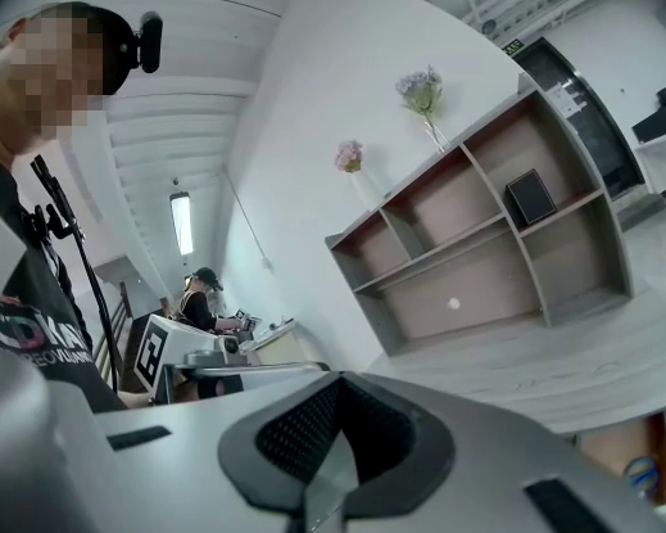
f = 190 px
[request] How far away from the viewer does the point at (429,117) sit (mm)? Just the number.
[reply] 444
[request] Is the camera closer to the point at (467,118) than to the point at (352,166)? Write 1 for yes and 0 for no.
[reply] 1
[request] For this image, determine the depth of the point at (316,289). I need it in mm. Just the number.
[reply] 1140
[request] Give the depth of the point at (353,168) relative to the camera. I need it in mm. Just the number.
[reply] 634
[request] Could you estimate how far the point at (472,212) is from the camera (mm)? Just the number.
[reply] 452
